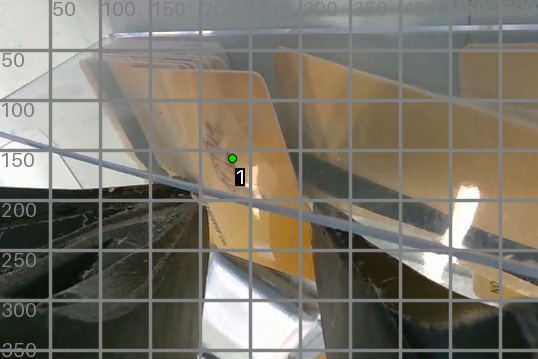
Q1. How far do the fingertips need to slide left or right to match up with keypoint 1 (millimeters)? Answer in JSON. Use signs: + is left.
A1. {"left_mm": 8}

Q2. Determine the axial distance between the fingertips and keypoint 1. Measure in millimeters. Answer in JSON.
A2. {"value_mm": 6}

